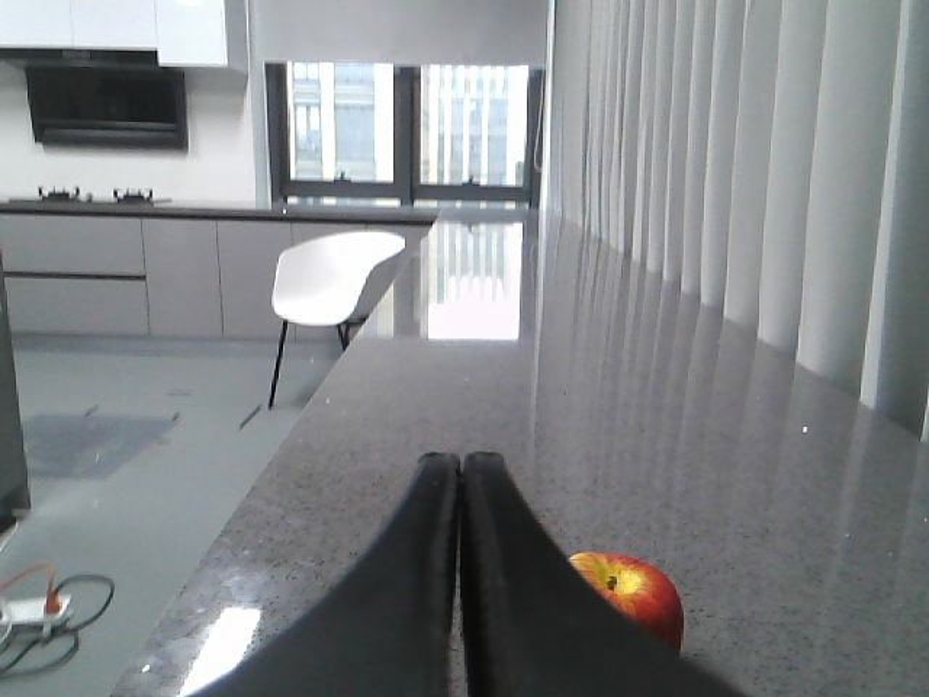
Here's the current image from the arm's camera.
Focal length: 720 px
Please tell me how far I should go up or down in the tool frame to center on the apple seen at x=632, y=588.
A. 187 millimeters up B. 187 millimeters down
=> B
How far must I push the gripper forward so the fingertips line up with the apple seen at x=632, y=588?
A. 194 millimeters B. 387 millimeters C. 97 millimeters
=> A
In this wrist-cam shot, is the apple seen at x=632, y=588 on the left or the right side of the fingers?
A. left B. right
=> B
